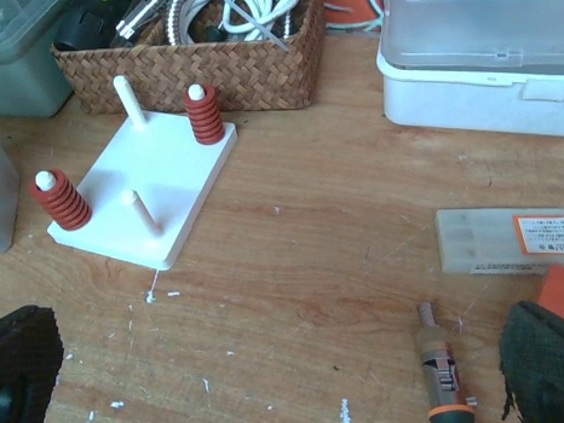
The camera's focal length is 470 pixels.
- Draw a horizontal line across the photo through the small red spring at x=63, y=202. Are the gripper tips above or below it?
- Below.
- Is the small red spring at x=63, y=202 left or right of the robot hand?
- Left.
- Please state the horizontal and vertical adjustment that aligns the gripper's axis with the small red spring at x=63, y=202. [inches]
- Left by 7.0 inches, down by 5.0 inches.
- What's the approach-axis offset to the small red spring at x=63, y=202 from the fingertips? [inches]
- 10.0 inches.
